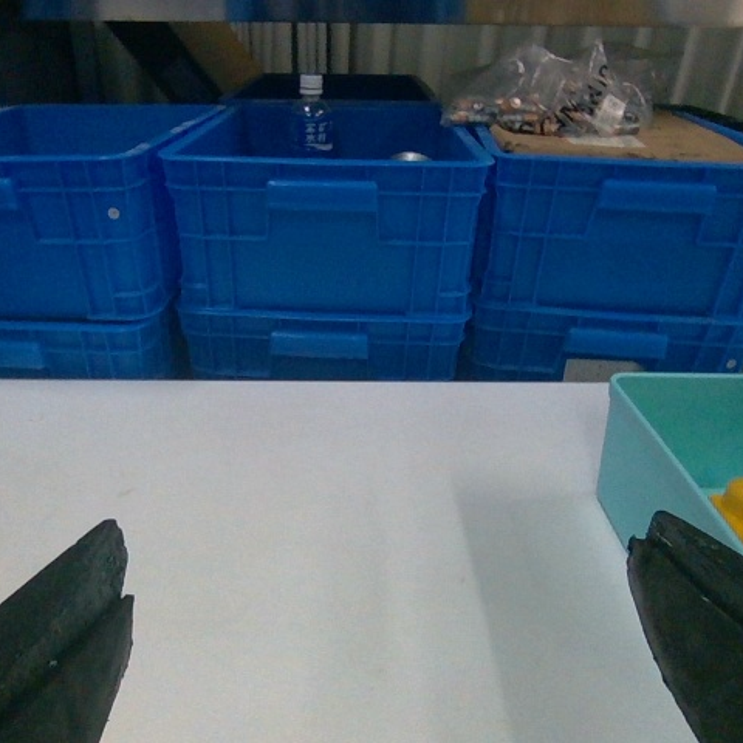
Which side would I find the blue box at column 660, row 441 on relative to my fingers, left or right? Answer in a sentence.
To grasp the blue box at column 660, row 441, the jaws have to slide right.
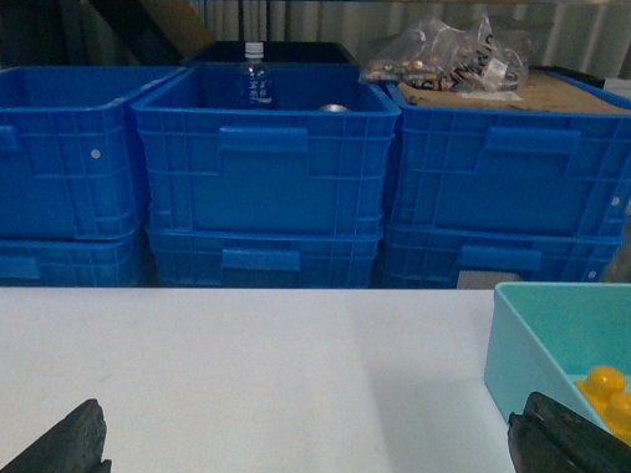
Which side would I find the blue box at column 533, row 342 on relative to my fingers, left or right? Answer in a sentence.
To grasp the blue box at column 533, row 342, the jaws have to slide right.
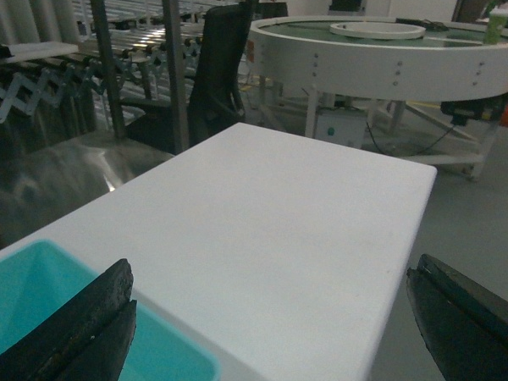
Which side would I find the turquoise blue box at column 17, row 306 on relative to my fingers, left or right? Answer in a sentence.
To grasp the turquoise blue box at column 17, row 306, the jaws have to slide left.
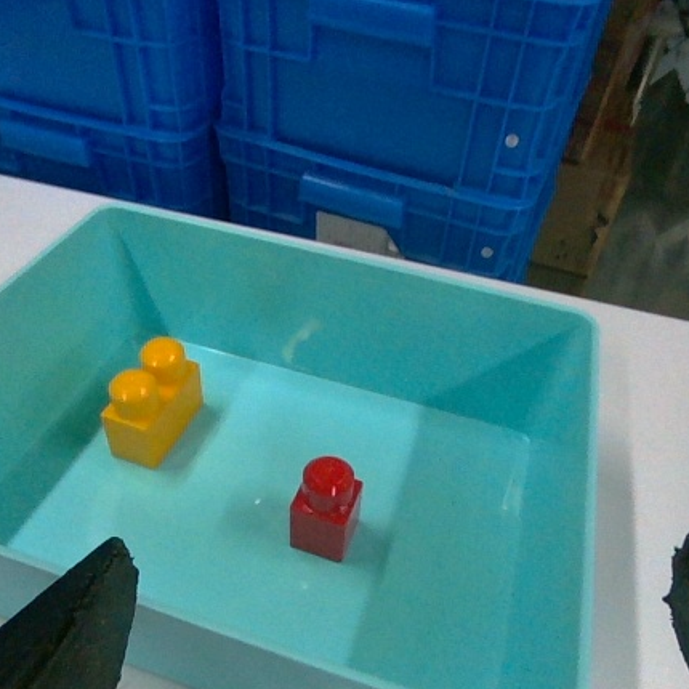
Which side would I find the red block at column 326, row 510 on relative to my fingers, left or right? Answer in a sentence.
To grasp the red block at column 326, row 510, the jaws have to slide left.
